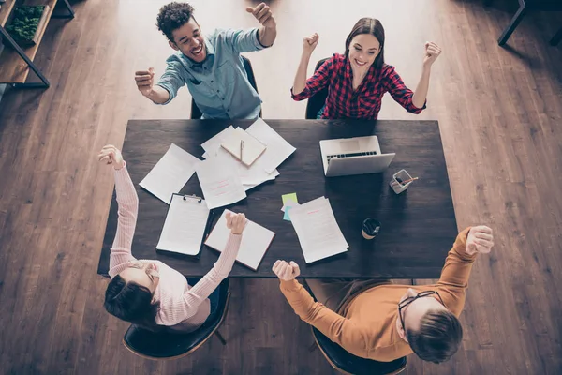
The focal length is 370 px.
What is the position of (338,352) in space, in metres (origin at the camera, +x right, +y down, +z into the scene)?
(0.27, 0.77, 1.72)

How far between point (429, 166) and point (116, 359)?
2233 millimetres

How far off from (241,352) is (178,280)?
924 millimetres

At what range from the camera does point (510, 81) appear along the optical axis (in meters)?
3.20

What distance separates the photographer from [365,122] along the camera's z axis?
2037mm

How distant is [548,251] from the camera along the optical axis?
262 cm

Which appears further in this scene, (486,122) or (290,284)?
(486,122)

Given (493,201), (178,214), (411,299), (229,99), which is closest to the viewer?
(411,299)

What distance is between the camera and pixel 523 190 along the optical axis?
2.80m

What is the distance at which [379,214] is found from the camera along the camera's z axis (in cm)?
183

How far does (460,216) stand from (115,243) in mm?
2333

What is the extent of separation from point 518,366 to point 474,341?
28cm

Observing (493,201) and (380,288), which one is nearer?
(380,288)

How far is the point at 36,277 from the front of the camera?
2.57 meters

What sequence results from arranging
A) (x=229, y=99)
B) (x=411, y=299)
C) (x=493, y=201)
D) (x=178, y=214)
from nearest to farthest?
1. (x=411, y=299)
2. (x=178, y=214)
3. (x=229, y=99)
4. (x=493, y=201)

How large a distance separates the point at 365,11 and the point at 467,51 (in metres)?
1.02

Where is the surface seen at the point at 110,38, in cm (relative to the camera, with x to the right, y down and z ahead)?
(-161, -140, 347)

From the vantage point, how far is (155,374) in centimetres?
231

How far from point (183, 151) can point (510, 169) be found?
249 cm

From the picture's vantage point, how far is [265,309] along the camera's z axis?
2.47m

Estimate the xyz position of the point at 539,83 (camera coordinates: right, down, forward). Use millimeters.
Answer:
(2241, -896, 3186)

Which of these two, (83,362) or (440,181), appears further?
(83,362)

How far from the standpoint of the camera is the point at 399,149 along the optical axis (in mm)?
1979
